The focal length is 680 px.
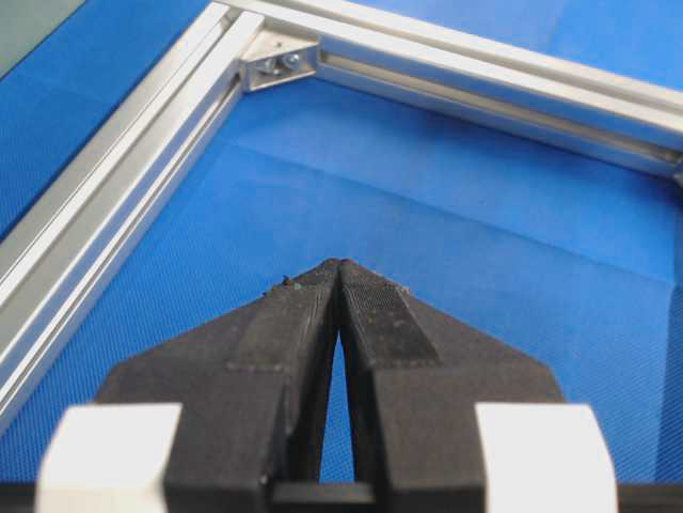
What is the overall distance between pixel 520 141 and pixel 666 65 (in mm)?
115

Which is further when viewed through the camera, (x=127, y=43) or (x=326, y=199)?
(x=127, y=43)

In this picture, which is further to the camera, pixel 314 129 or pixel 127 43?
pixel 127 43

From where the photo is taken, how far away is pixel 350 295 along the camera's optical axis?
0.391 feet

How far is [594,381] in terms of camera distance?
0.252 m

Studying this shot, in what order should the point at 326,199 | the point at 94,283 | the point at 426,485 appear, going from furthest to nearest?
the point at 326,199 → the point at 94,283 → the point at 426,485

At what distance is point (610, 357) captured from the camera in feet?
0.849

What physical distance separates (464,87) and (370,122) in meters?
0.047

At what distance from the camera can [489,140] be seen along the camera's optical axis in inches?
12.85

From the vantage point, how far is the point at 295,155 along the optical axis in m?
0.313

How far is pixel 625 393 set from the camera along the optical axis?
0.250 metres

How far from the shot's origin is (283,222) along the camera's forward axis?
0.289 metres

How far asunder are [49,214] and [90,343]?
0.167 feet

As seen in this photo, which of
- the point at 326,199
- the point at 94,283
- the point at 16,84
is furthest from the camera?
the point at 16,84

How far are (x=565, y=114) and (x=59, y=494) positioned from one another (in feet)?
0.966

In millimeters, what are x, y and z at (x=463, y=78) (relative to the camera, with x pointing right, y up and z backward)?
(62, 80, -314)

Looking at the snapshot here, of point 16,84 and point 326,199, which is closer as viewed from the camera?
point 326,199

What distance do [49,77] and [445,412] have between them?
32.2 cm

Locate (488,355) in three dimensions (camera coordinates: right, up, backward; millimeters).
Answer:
(19, -12, -81)

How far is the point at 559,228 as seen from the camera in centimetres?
29.6

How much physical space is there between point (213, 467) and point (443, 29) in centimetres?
29.9

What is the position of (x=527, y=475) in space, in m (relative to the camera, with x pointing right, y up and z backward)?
(0.018, -0.020, -0.062)

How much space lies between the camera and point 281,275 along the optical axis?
0.273 metres
